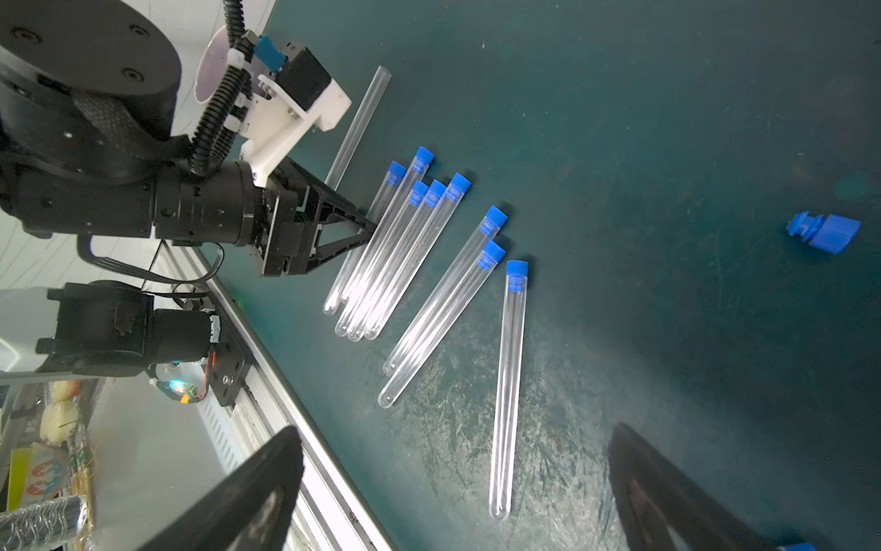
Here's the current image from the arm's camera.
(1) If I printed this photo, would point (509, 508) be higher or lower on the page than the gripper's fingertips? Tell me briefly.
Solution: In the photo, point (509, 508) appears lower than the gripper's fingertips.
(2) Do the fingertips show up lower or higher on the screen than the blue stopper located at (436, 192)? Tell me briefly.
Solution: In the frame, the fingertips appear lower than the blue stopper located at (436, 192).
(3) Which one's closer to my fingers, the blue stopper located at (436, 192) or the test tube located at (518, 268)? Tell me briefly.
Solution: My pick is the test tube.
